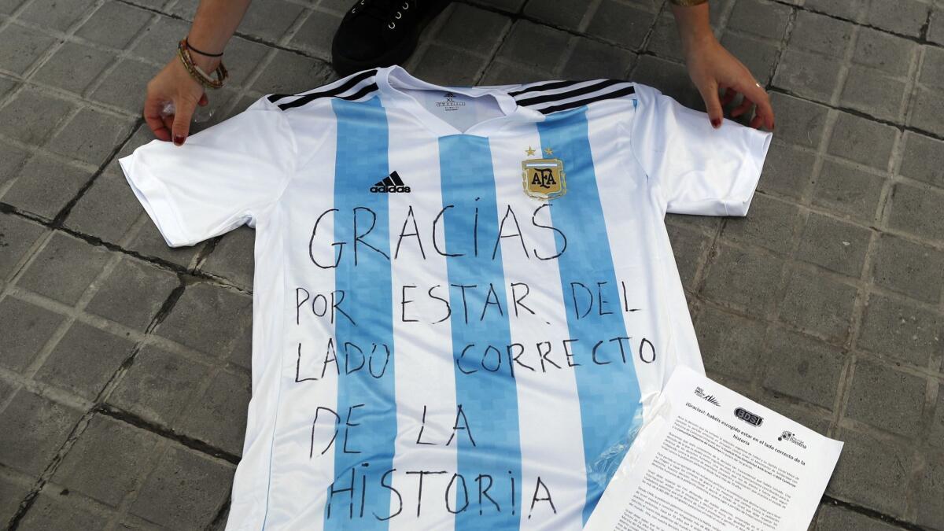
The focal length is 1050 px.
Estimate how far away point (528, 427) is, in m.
1.194
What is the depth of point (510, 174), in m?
1.343
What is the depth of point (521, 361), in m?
1.230
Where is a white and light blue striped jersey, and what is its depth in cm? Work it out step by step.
Position in the image: (451, 288)
Endpoints: (253, 349), (749, 198)
Size in the image = √((749 - 253)² + (349 - 198)²) = 518 px
True size ≈ 63.0 cm
Depth = focal length · true size / size in the image = 1050 · 63.0 / 518 = 127.7 cm
